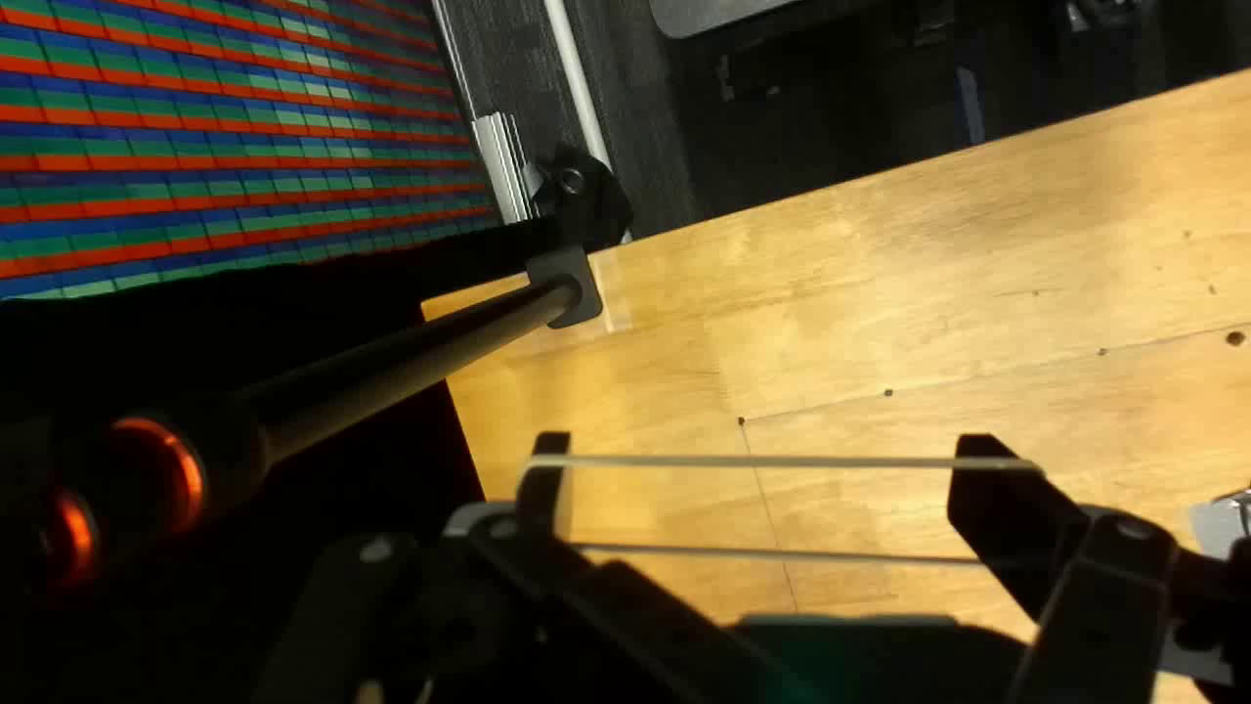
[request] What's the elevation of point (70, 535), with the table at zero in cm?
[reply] approx. 39.3 cm
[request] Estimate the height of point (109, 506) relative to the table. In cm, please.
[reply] approx. 38.4 cm
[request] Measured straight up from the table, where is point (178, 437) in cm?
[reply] approx. 35.9 cm
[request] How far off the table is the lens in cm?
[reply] approx. 50.3 cm
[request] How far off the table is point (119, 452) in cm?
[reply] approx. 37.2 cm
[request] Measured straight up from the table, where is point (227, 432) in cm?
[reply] approx. 34.5 cm
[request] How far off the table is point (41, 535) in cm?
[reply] approx. 39.7 cm
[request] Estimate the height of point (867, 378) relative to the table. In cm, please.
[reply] approx. 0.0 cm
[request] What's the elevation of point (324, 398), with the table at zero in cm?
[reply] approx. 29.5 cm
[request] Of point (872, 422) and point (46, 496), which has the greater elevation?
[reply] point (46, 496)
